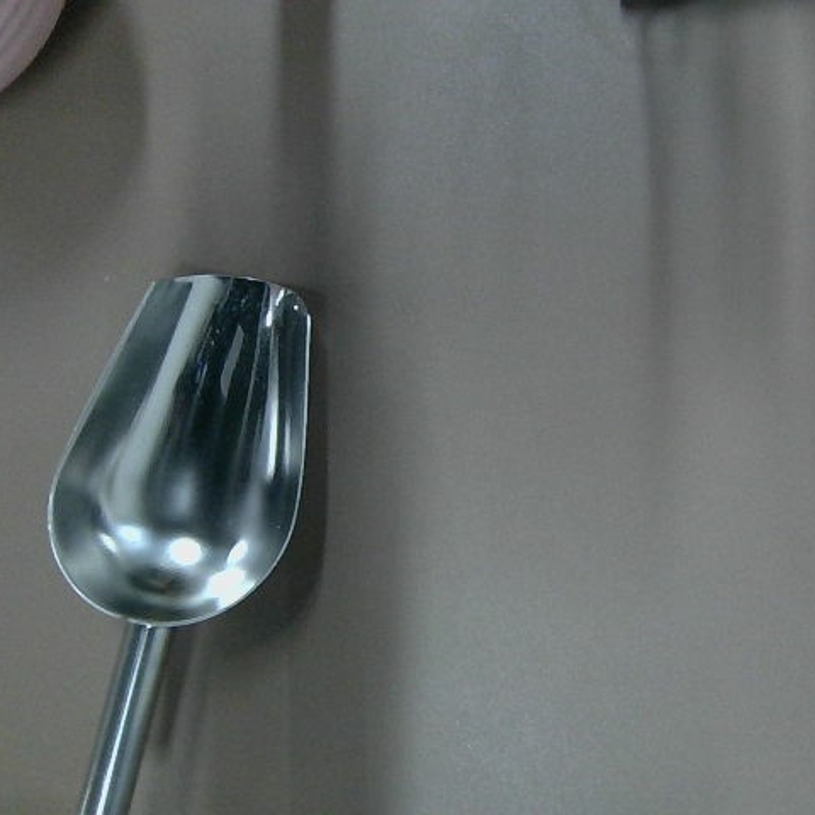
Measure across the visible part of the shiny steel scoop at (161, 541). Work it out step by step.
Actual span: about 7.9 cm
Edges: (51, 490), (259, 586)
Apparent span = sqrt((259 - 51)^2 + (586 - 490)^2) = 229 px
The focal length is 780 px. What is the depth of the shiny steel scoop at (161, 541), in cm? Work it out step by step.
Depth = focal length * actual span / apparent span = 780 * 7.9 / 229 = 26.9 cm
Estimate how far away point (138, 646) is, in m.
0.269
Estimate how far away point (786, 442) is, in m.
0.306
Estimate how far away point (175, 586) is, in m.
0.269
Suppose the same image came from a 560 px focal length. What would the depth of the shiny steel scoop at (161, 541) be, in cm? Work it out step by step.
Depth = focal length * actual span / apparent span = 560 * 7.9 / 229 = 19.3 cm
